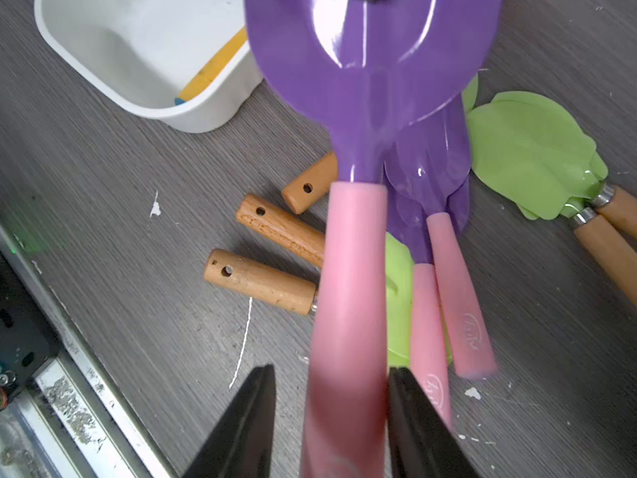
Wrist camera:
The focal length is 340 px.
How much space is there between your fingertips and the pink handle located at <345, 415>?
approx 1.8 centimeters
